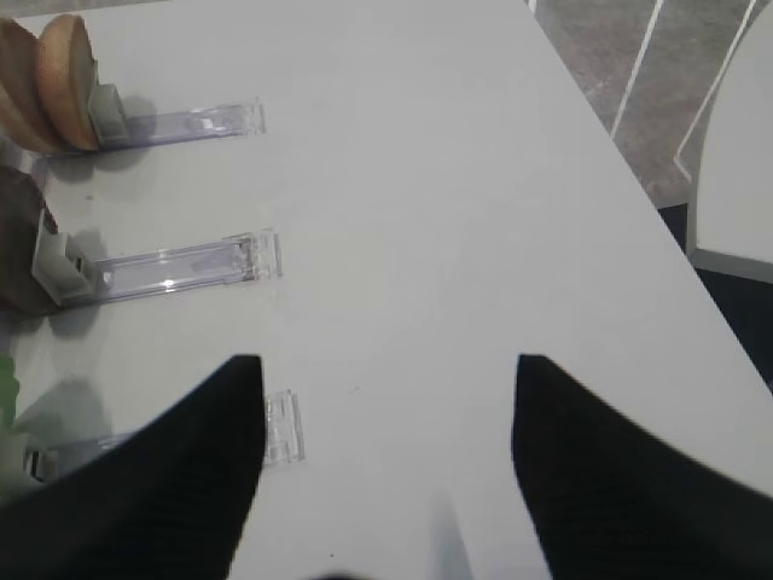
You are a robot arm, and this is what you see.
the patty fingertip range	30.6 cm
